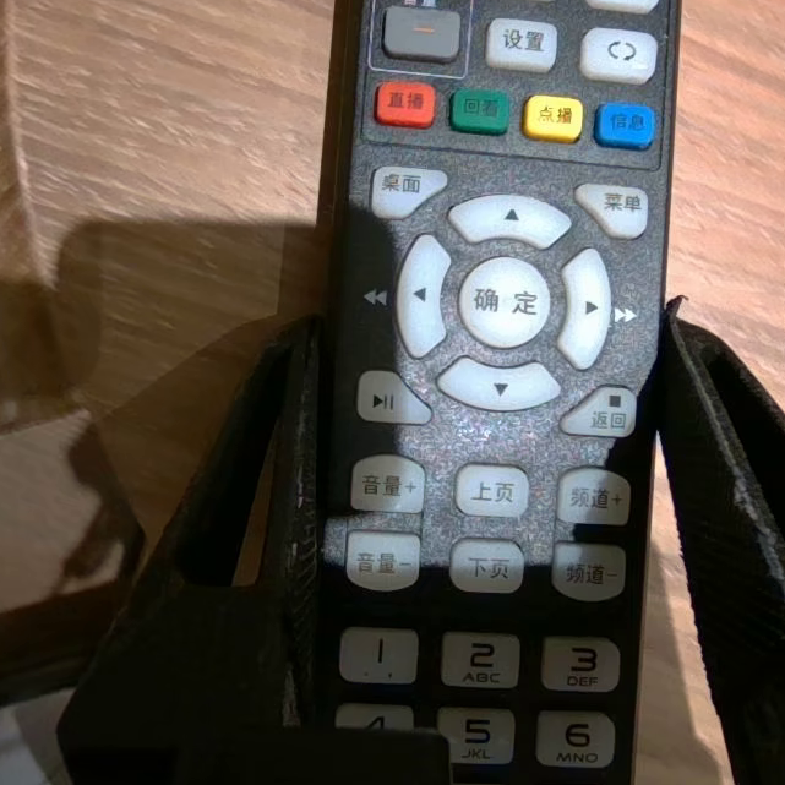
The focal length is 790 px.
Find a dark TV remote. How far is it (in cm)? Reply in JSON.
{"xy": [497, 175], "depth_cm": 9.1}
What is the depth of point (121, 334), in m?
0.123
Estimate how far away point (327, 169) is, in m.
0.125
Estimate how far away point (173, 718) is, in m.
0.054
